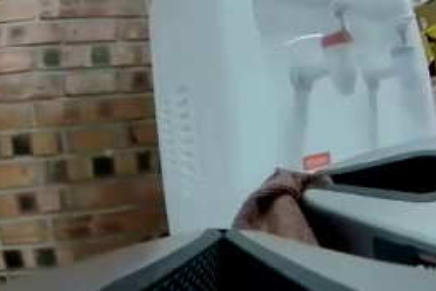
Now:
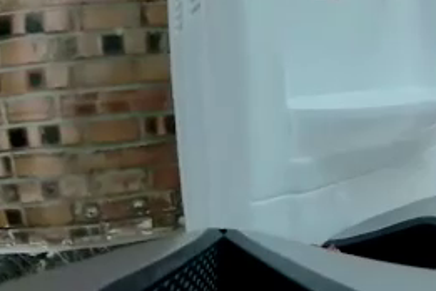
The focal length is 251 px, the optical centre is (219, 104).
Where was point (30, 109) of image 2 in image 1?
[24, 232]
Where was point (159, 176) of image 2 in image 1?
hidden
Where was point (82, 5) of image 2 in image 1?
[70, 127]
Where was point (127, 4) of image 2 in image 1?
[116, 124]
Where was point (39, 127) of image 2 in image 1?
[34, 250]
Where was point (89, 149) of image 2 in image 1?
hidden
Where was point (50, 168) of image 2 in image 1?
hidden
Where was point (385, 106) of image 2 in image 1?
out of view
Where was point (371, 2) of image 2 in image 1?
hidden
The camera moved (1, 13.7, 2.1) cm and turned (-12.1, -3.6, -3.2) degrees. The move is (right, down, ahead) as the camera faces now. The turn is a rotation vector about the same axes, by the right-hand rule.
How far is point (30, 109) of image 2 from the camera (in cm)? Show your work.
In image 1: (24, 232)
Lens distortion: too large to triangulate
Depth ≈ 45.8 cm
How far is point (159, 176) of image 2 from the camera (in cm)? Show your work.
In image 1: hidden, so can't triangulate
Depth ≈ 54.9 cm
